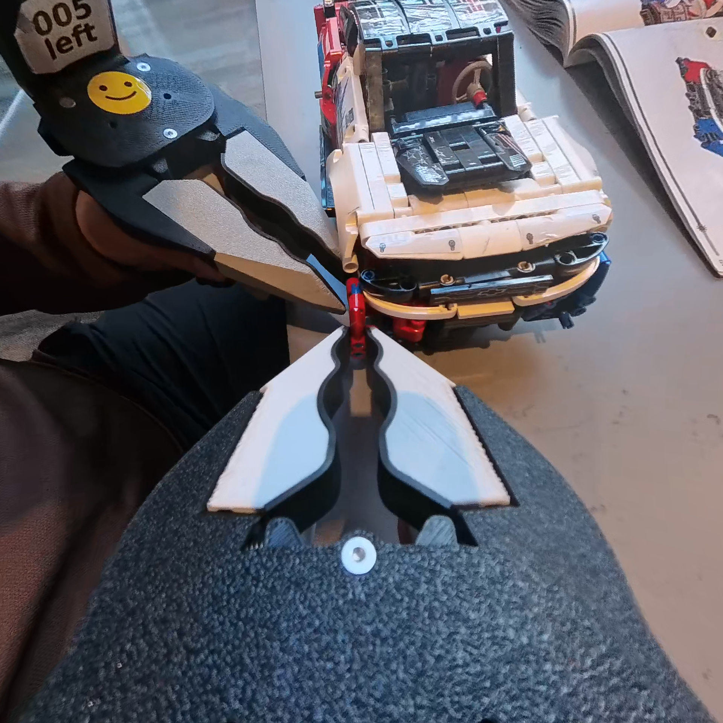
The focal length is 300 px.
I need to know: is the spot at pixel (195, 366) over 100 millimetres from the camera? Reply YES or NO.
YES

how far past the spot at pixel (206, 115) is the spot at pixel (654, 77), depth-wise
The range offset of the spot at pixel (654, 77) beyond the spot at pixel (206, 115) is 85 millimetres.

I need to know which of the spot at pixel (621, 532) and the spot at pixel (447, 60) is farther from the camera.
Given the spot at pixel (621, 532) and the spot at pixel (447, 60), the farther one from the lens is the spot at pixel (447, 60).

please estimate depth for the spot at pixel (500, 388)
The camera's distance to the spot at pixel (500, 388) comes out to 168 millimetres.

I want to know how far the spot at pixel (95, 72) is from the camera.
The estimated depth of the spot at pixel (95, 72) from the camera is 140 millimetres.

